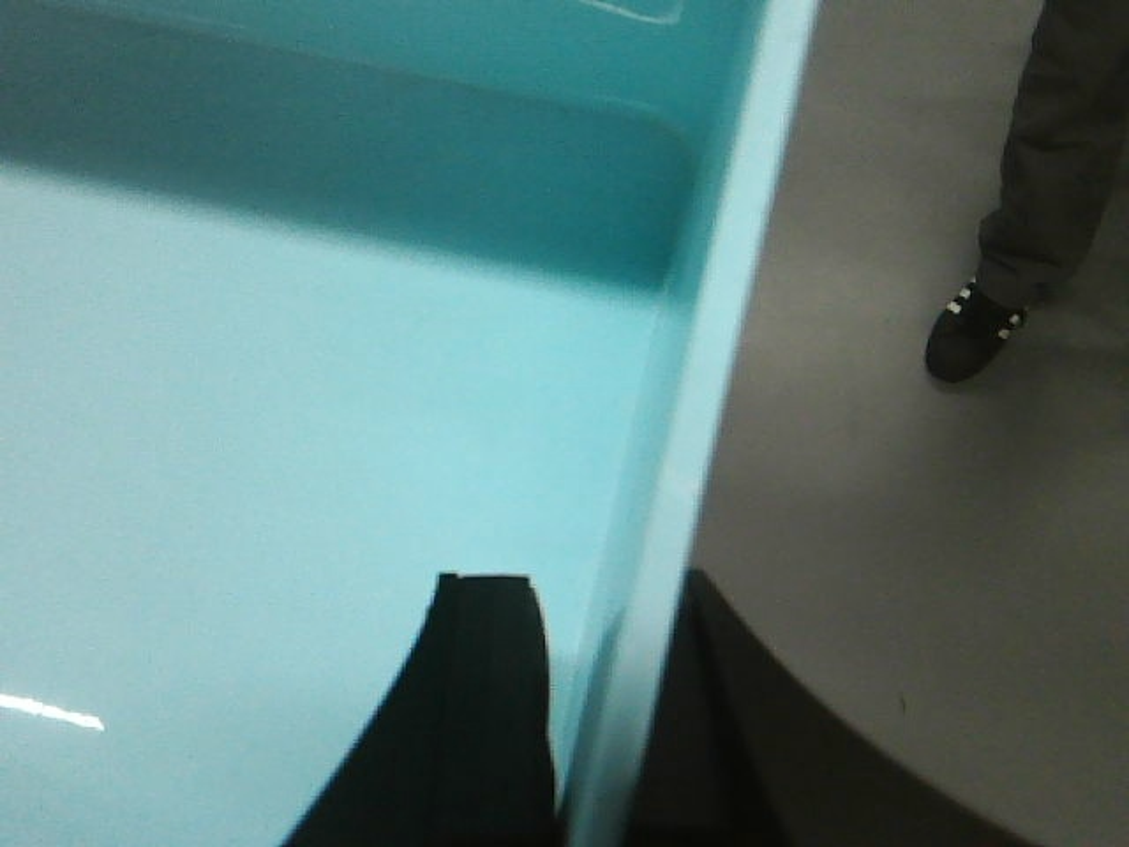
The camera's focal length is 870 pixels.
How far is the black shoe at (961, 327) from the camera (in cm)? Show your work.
Actual span ~ 9.0 cm
Endpoints: (944, 312), (993, 355)
Span in pixels = sqrt((993 - 944)**2 + (355 - 312)**2) = 65 px
Distance = focal length * actual span / span in pixels = 870 * 9.0 / 65 = 120.5 cm
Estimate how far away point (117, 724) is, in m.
0.21
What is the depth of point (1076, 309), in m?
1.32
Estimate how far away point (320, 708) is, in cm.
21.3
